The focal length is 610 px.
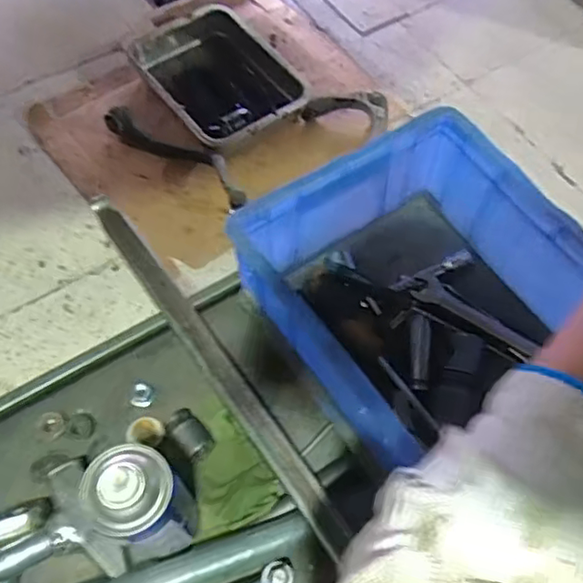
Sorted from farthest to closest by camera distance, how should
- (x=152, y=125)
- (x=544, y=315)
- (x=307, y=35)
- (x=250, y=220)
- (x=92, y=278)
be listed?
(x=307, y=35)
(x=152, y=125)
(x=92, y=278)
(x=544, y=315)
(x=250, y=220)

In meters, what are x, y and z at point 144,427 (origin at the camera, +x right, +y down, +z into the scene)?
(-0.143, 0.132, 0.584)

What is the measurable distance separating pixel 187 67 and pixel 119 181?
1.260ft

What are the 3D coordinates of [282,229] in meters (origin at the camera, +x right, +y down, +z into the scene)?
(-0.008, -0.056, 0.563)

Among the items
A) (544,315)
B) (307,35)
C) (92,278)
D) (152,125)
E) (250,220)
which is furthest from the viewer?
(307,35)

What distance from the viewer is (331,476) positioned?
0.56m

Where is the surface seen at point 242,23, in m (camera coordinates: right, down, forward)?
(-0.142, -0.775, 1.815)

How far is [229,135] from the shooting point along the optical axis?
5.232ft

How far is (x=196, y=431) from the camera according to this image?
570 millimetres

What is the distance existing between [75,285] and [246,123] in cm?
60.3

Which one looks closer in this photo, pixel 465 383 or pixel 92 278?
pixel 465 383

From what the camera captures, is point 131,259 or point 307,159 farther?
point 307,159

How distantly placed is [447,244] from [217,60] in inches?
51.16

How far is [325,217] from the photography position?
58.5 cm

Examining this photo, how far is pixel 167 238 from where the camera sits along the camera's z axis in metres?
1.58

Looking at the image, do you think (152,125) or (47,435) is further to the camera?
(152,125)

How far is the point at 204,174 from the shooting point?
5.231 feet

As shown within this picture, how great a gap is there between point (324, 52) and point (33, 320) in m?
1.10

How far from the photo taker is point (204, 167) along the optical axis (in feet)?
5.23

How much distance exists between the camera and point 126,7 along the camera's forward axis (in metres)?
1.86

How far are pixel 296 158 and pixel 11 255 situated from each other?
2.488 ft

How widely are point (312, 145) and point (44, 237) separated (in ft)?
2.39

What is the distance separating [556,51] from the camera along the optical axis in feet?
5.86
